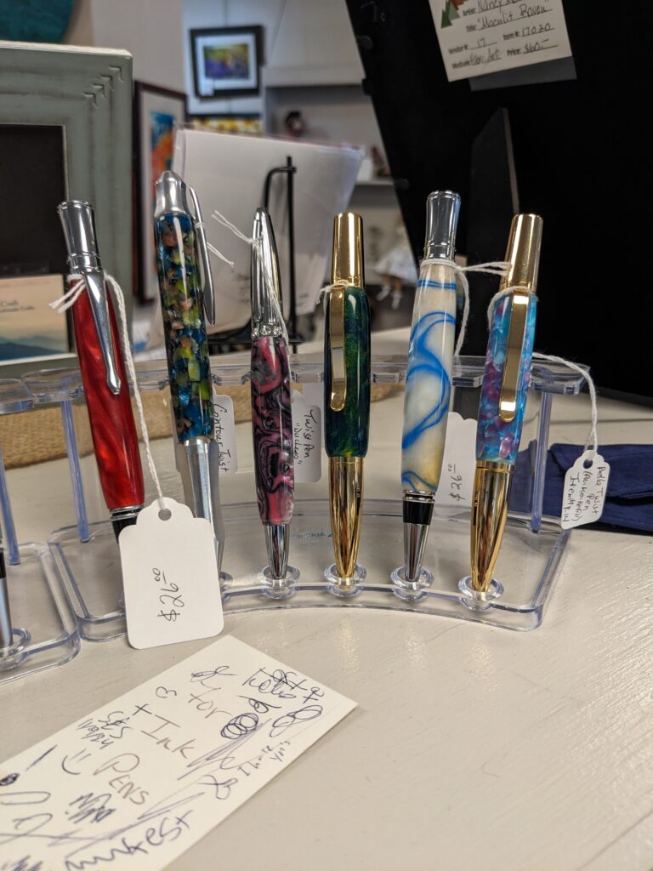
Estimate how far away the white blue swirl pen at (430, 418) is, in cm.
23.0
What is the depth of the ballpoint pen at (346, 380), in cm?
22.7
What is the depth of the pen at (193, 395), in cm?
23.0
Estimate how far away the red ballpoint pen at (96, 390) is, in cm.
21.9
